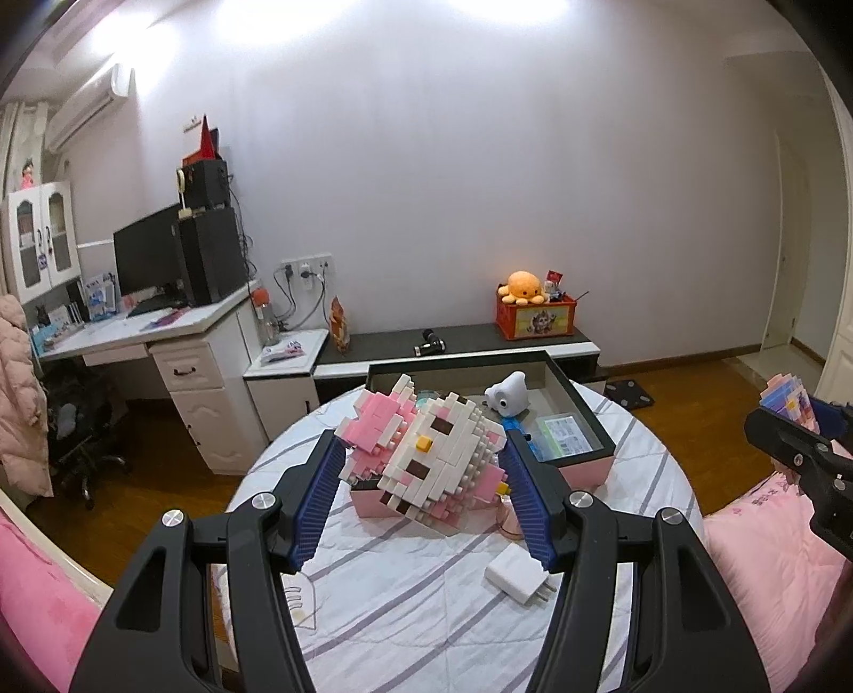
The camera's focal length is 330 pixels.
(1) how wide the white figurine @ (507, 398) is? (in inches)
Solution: 2.1 inches.
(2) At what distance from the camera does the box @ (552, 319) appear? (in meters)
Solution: 1.353 meters.
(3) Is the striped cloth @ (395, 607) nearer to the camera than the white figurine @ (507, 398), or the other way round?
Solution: The striped cloth.
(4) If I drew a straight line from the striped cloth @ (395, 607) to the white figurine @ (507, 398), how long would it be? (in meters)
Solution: 0.289 meters.
